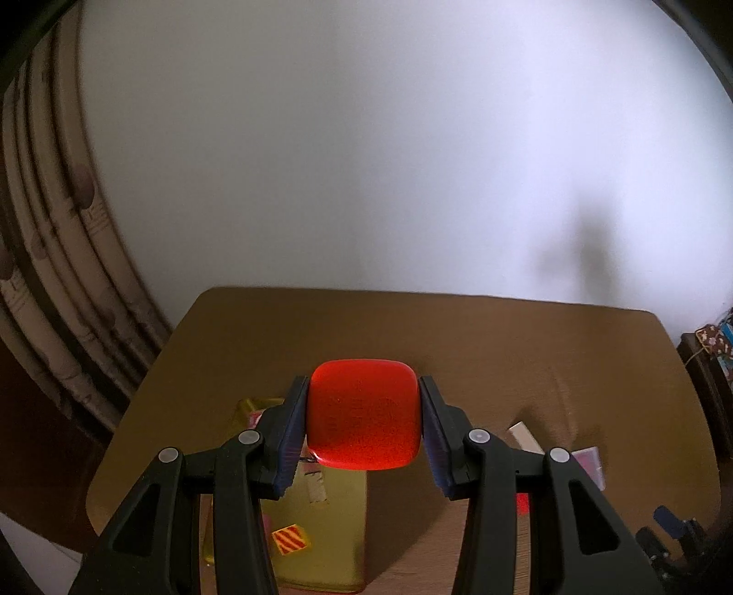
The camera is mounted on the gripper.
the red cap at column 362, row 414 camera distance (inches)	4.0
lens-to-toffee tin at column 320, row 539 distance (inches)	10.1
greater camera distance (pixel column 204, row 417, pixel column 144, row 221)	pixel column 144, row 221
